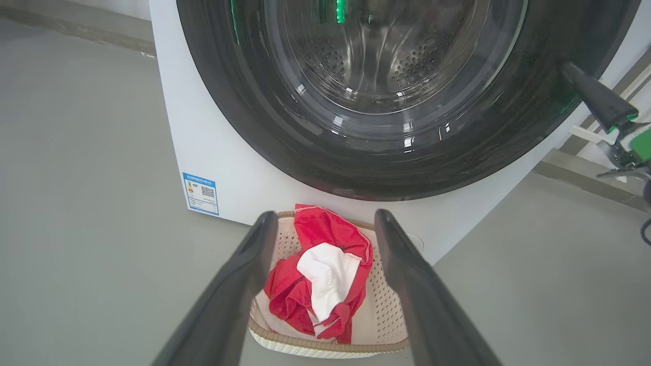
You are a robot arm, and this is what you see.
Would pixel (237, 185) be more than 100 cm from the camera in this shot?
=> No
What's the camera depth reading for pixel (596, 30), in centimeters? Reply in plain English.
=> The depth is 22.4 cm.
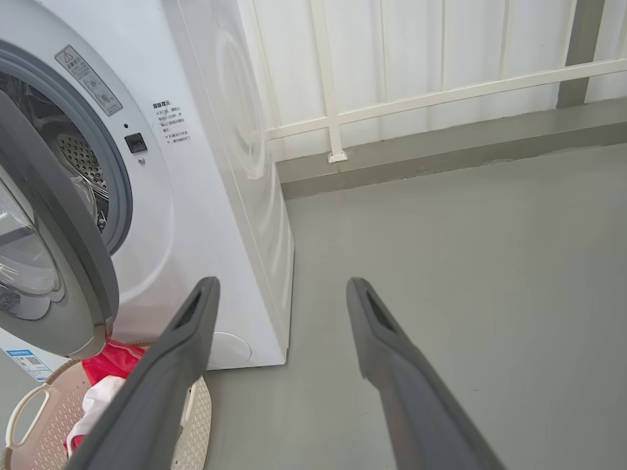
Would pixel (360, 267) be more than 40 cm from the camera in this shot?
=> Yes
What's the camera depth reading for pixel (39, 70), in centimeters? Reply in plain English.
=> The depth is 31.8 cm.
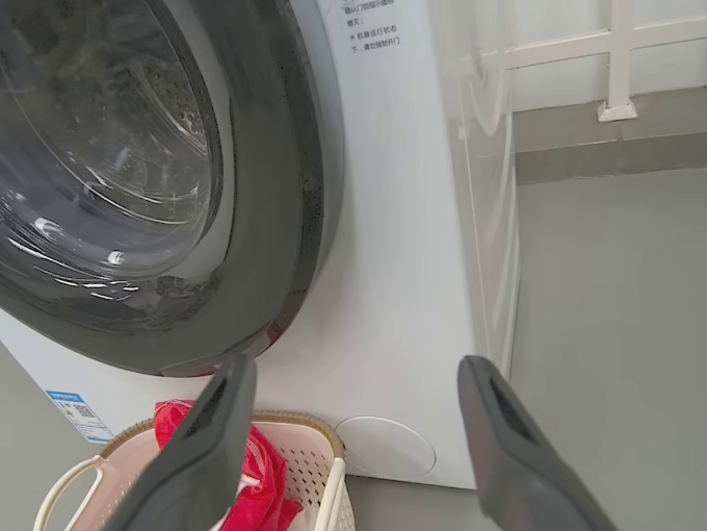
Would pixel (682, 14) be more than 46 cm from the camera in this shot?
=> Yes
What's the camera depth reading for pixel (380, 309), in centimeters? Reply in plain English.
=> The depth is 40.1 cm.
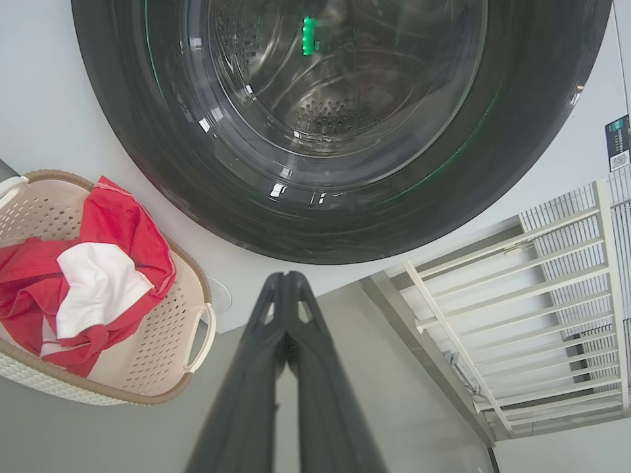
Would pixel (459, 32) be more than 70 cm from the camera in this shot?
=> No
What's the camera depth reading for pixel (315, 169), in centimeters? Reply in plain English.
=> The depth is 40.6 cm.
